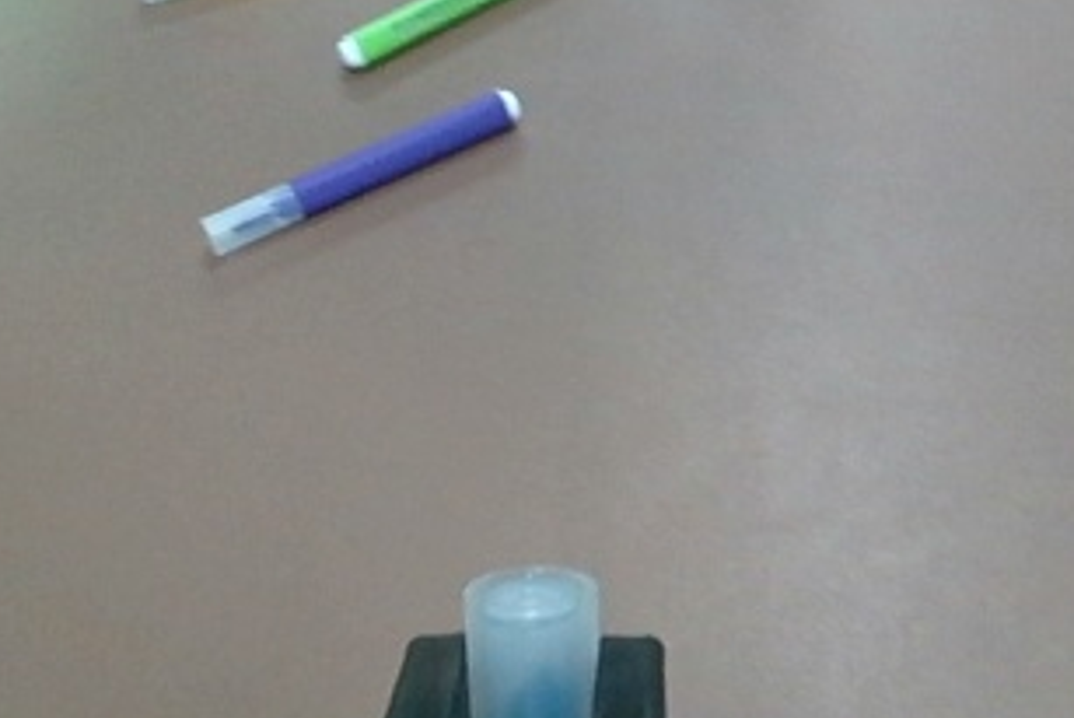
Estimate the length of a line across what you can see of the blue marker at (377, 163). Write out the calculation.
True size ≈ 13.1 cm
Edge pixels: (207, 239), (517, 102)
Size in pixels = sqrt((517 - 207)^2 + (239 - 102)^2) = 339 px
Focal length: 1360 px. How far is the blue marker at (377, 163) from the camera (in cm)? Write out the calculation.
Distance = focal length * true size / size in pixels = 1360 * 13.1 / 339 = 52.6 cm
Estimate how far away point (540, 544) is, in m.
0.392
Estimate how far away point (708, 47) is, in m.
0.580
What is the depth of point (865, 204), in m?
0.490
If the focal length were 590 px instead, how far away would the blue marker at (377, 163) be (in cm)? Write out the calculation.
Distance = focal length * true size / size in pixels = 590 * 13.1 / 339 = 22.8 cm
